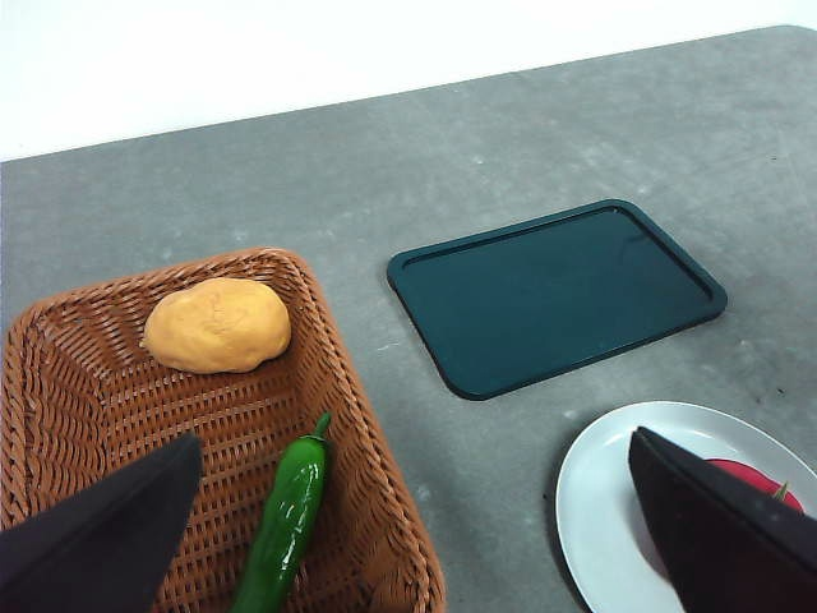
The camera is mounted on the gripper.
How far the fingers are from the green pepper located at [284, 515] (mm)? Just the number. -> 236
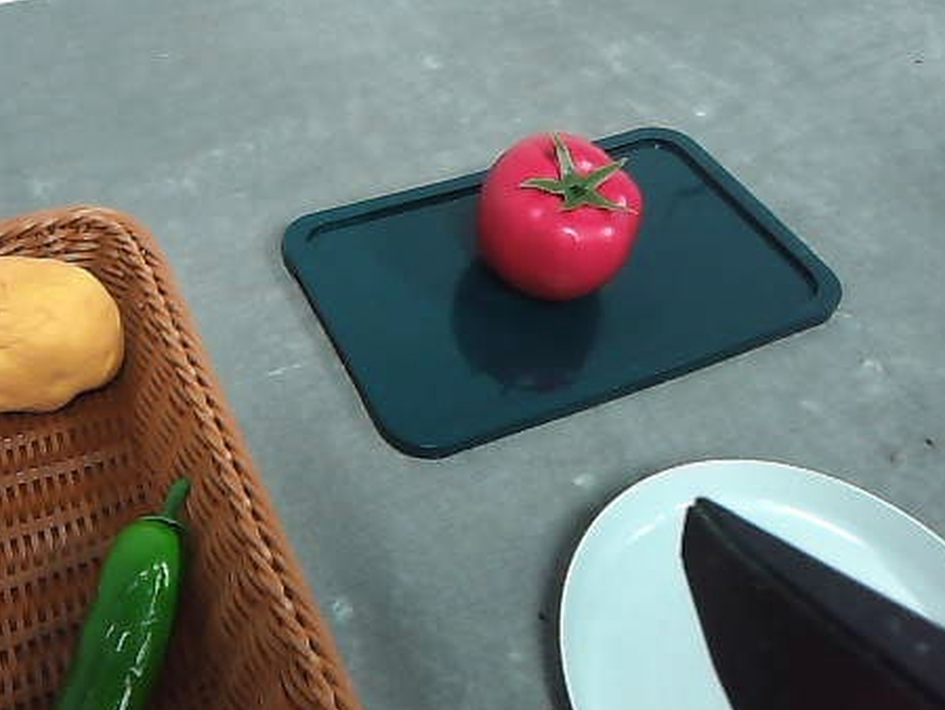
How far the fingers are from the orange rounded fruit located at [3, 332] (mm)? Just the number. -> 294
